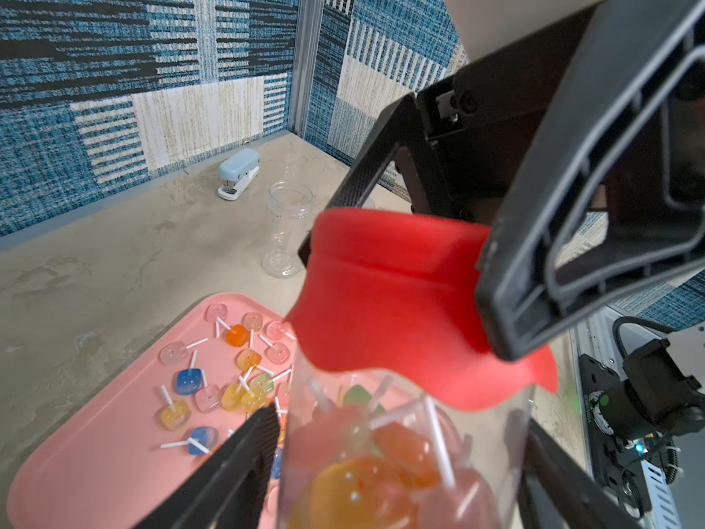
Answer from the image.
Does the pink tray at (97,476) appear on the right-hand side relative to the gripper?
no

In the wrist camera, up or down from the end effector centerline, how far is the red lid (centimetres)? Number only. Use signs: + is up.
+5.6

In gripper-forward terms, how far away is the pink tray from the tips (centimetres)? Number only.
6.9

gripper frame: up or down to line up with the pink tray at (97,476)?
down

